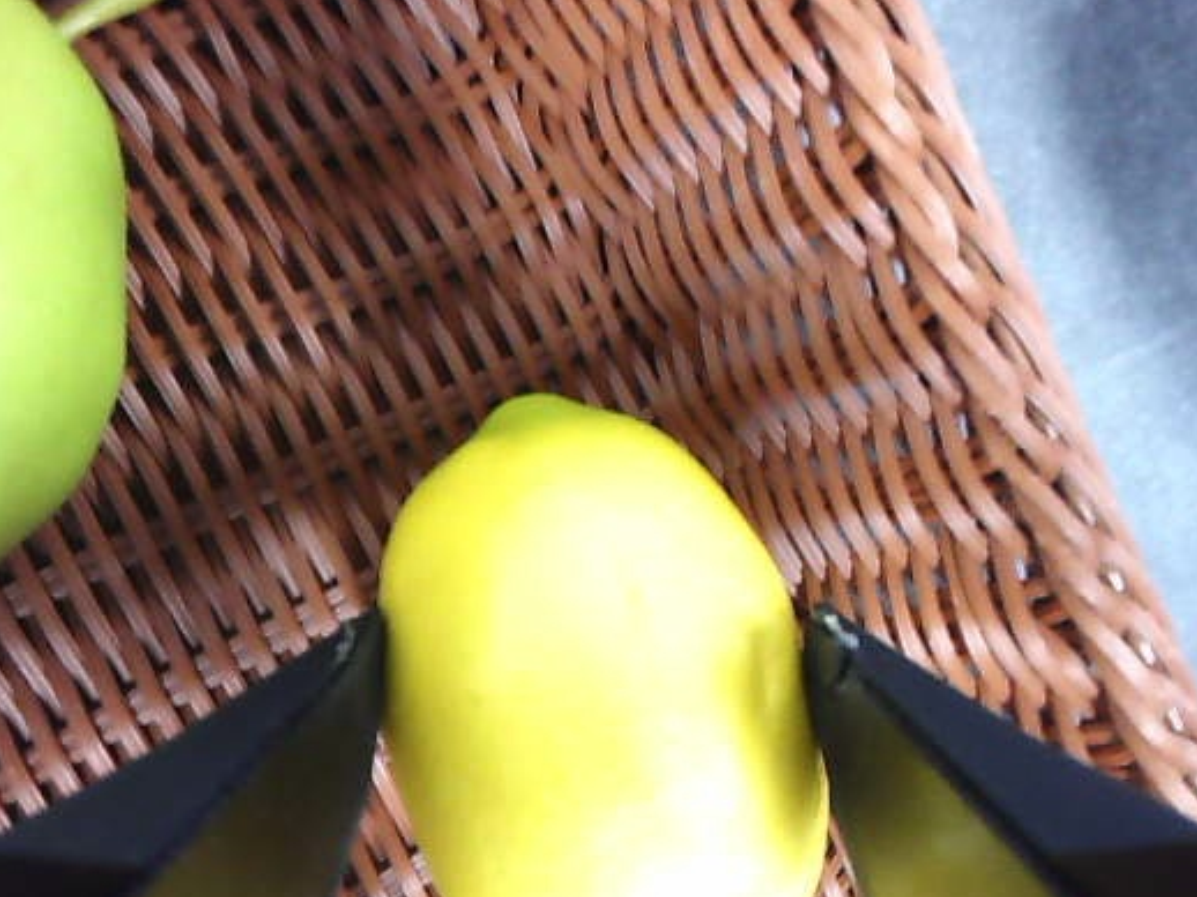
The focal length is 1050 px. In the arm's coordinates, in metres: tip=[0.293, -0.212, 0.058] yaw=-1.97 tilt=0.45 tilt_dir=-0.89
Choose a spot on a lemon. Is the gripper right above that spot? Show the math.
Lemon: pixel (613, 782)
Spot straight below the gripper: (596, 643)
Error right in the picture ≈ -0.004 m
Error up in the picture ≈ -0.010 m
Picture right, in the arm's axes = (cos(yaw), sin(yaw)) = (cos(-1.97), sin(-1.97)) = (-0.389, -0.921)
Picture up, in the arm's axes = (-sin(yaw), cos(yaw)) = (0.921, -0.389)
Move = error right * picture right + error up * picture up = -0.004 * (-0.389, -0.921) + (-0.010) * (0.921, -0.389) = (-0.008, 0.008) m
New position = tip + move = (0.293, -0.212) + (-0.008, 0.008) = (0.285, -0.204) m
Length of the move = sqrt((-0.008)^2 + 0.008^2) = 0.011 m
Lined up (within 0.02 m)? 0.011 < 0.02, so yes
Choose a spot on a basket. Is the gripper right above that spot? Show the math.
Basket: pixel (479, 139)
Spot straight below the gripper: (596, 643)
Error right in the picture ≈ -0.010 m
Error up in the picture ≈ 0.076 m
Picture right, in the arm's axes = (cos(yaw), sin(yaw)) = (cos(-1.97), sin(-1.97)) = (-0.389, -0.921)
Picture up, in the arm's axes = (-sin(yaw), cos(yaw)) = (0.921, -0.389)
Move = error right * picture right + error up * picture up = -0.010 * (-0.389, -0.921) + 0.076 * (0.921, -0.389) = (0.074, -0.020) m
New position = tip + move = (0.293, -0.212) + (0.074, -0.020) = (0.367, -0.232) m
Length of the move = sqrt(0.074^2 + (-0.020)^2) = 0.077 m
Lined up (within 0.02 m)? 0.077 >= 0.02, so no
